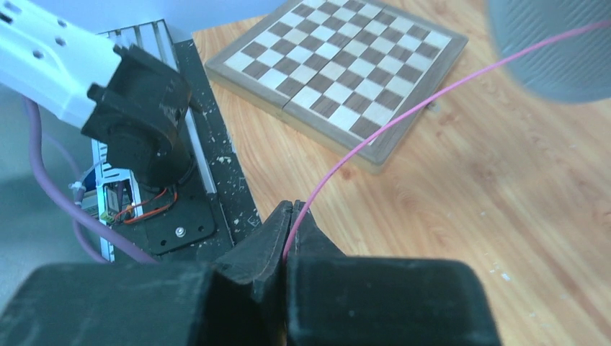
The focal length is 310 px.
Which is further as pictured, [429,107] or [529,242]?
[429,107]

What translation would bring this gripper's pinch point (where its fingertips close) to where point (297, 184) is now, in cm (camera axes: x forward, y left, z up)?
(22.2, 0.0, 0.3)

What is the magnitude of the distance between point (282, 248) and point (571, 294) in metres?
0.365

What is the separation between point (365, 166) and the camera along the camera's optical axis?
373 mm

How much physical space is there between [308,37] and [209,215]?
12.04 inches

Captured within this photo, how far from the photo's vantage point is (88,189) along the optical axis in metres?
0.360

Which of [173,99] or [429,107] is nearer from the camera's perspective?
[173,99]

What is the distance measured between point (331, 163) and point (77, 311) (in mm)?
361

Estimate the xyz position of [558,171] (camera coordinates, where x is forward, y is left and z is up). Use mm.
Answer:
(382, -320, -1)

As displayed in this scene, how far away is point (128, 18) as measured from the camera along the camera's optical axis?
0.509m

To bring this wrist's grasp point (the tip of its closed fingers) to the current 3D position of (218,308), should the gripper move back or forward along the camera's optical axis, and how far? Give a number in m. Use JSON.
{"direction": "back", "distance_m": 0.106}

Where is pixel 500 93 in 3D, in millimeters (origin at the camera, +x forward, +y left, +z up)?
(449, -290, 114)

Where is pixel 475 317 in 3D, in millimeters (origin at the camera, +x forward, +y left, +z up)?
(30, -17, -14)

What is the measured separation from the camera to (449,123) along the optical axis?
0.420 meters

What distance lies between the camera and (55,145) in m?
0.391

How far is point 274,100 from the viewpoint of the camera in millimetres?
404

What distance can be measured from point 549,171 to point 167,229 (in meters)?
0.460

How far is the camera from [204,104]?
457 millimetres

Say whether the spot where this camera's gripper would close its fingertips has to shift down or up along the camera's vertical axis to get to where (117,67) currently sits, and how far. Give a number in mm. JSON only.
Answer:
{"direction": "up", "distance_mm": 101}

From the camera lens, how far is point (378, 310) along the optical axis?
0.099 ft

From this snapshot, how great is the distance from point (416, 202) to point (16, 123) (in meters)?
0.526

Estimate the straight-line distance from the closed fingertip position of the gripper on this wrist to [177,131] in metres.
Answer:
0.176

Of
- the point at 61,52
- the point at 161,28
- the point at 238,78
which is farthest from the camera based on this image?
the point at 161,28

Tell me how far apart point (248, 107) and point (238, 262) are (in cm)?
37.8

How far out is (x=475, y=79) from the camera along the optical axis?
46.4cm

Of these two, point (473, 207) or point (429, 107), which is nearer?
point (473, 207)

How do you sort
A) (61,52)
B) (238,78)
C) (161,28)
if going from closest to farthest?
(61,52) → (238,78) → (161,28)
